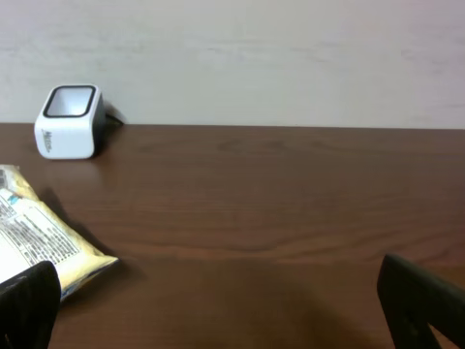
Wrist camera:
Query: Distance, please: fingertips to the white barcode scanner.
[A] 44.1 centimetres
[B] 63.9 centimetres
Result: [A]
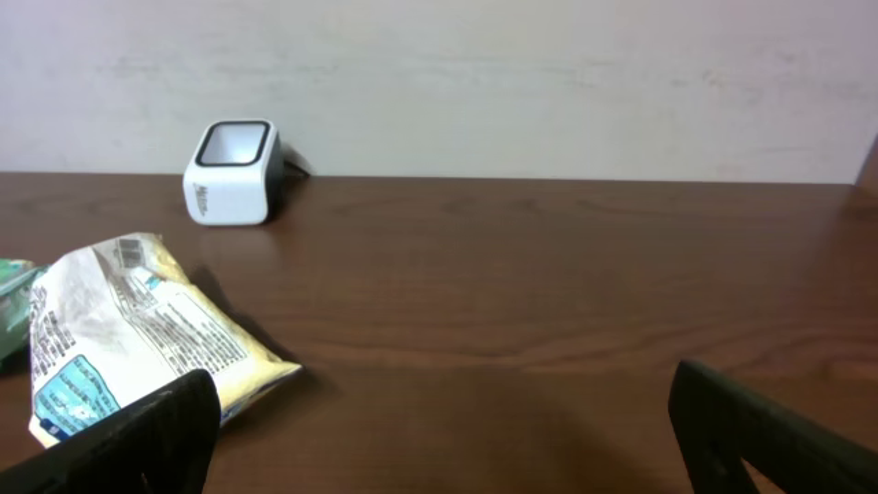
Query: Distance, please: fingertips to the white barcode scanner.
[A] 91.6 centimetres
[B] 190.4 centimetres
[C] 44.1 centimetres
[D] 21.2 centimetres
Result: [C]
